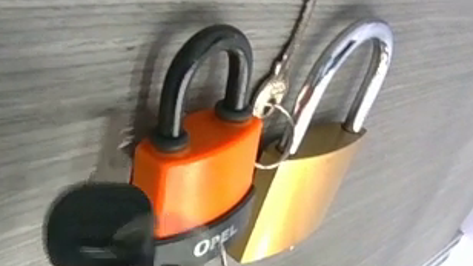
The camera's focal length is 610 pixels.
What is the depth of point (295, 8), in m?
0.19
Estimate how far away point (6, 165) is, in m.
0.14
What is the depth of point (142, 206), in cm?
13.1
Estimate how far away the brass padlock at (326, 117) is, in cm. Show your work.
Physical size ≈ 10.2 cm
Edges: (255, 261), (375, 20)
Apparent size = √((375 - 255)² + (261 - 20)²) = 269 px
Distance = focal length · physical size / apparent size = 610 · 10.2 / 269 = 23.1 cm
